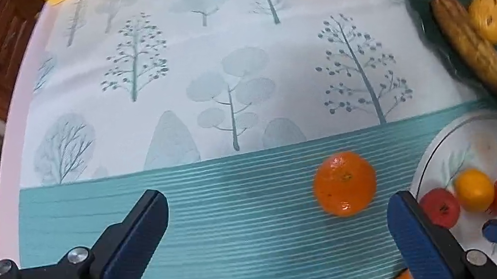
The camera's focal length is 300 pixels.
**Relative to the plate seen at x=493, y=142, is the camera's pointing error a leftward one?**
yes

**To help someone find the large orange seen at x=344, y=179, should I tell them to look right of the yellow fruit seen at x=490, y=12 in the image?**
no

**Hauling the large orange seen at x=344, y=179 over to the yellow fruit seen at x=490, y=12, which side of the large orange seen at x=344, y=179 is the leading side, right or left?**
right

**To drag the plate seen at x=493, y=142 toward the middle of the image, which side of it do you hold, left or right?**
left

